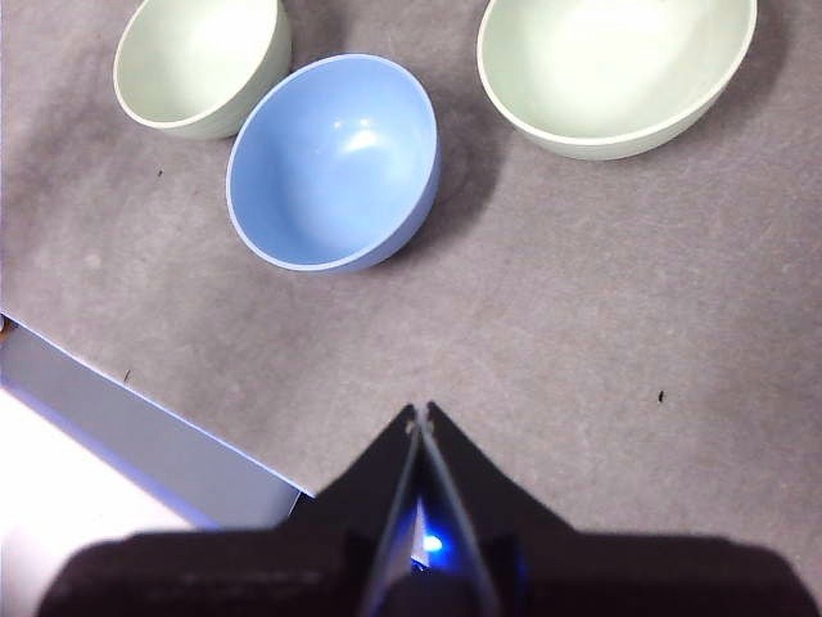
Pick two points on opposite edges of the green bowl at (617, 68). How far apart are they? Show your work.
Physical size ≈ 12.1 cm
Edges: (480, 80), (730, 80)
Apparent size = 730 - 480 = 250 px
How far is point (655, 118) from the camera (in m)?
0.333
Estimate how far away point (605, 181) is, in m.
0.334
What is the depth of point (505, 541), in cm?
6.5
